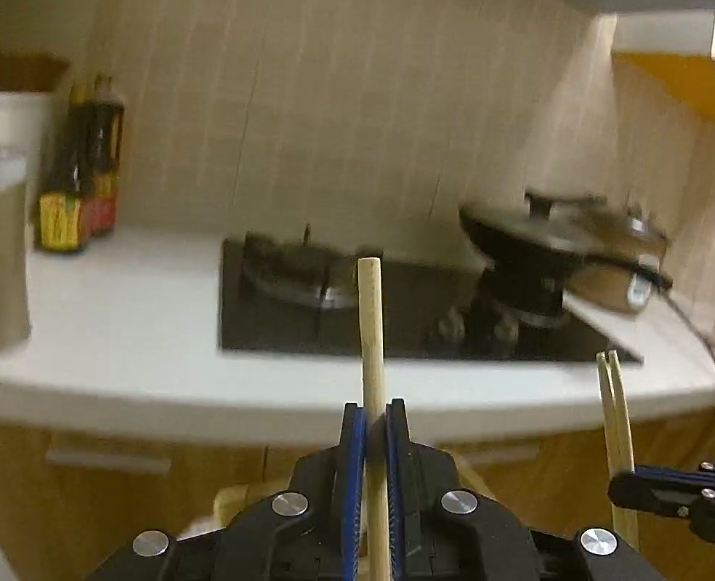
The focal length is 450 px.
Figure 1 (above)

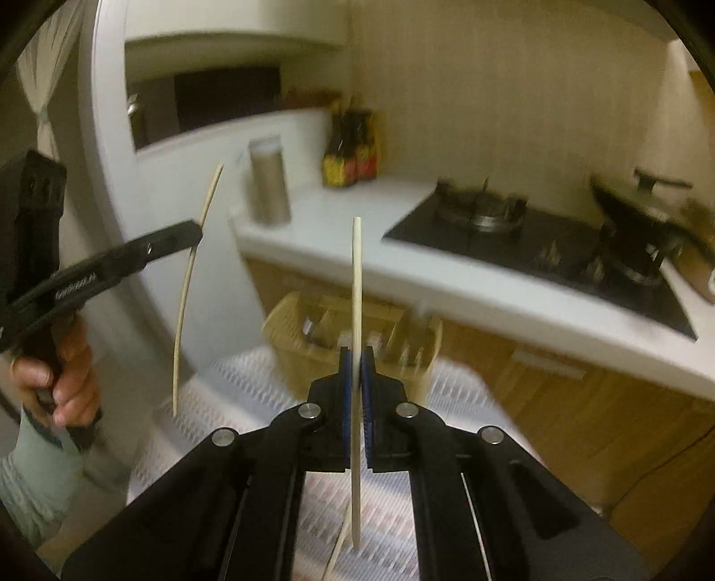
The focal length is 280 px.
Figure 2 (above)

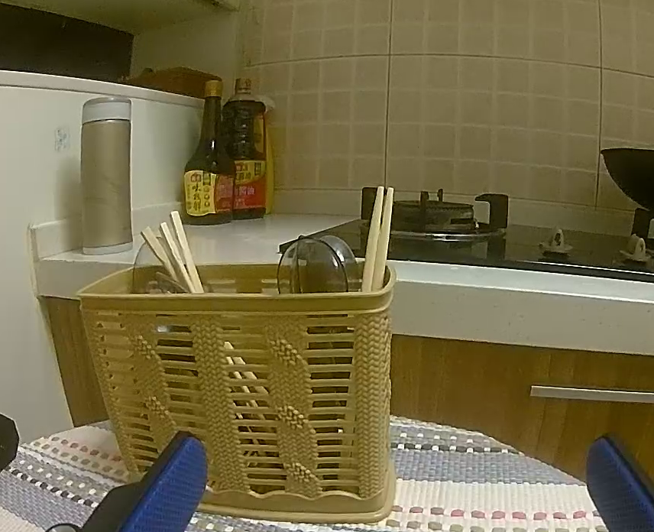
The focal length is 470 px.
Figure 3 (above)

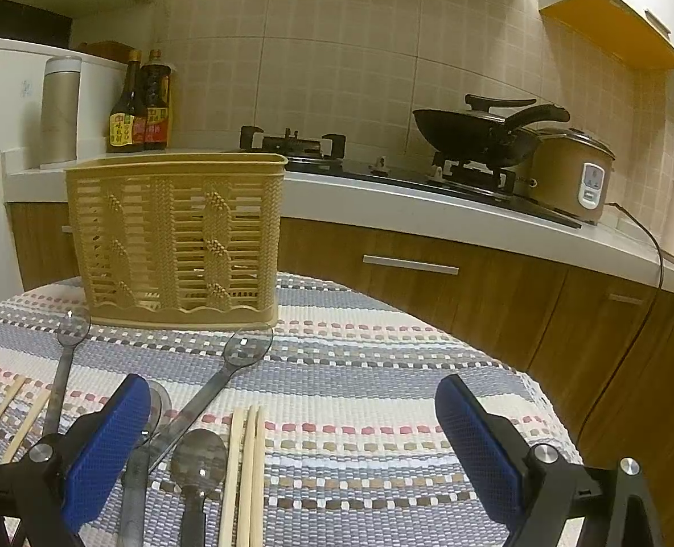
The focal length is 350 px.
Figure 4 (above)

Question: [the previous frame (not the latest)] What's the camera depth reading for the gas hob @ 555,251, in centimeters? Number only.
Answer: 45.9

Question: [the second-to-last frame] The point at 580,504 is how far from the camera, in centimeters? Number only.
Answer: 22.8

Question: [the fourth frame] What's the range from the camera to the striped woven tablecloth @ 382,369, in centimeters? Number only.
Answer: 27.7

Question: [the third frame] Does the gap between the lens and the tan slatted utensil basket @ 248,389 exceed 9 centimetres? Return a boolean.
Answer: true

